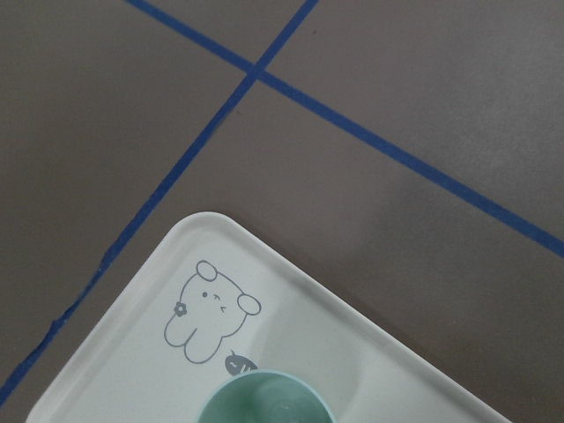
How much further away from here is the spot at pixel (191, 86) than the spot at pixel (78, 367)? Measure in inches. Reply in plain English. About 2.2 inches further away.
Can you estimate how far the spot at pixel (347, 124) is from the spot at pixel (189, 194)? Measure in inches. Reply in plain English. Around 5.4 inches, point to point.
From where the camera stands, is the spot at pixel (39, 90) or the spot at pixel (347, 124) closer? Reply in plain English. The spot at pixel (347, 124), I think.
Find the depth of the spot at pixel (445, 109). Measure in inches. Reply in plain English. That's 12.4 inches.
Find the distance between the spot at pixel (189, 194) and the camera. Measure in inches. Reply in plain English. It's about 12.8 inches away.
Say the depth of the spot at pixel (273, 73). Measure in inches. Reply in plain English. Looks like 13.6 inches.
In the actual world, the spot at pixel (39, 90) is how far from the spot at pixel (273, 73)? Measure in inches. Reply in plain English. Around 8.6 inches, point to point.
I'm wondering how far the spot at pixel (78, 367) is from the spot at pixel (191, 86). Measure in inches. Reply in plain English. Roughly 9.4 inches in a straight line.
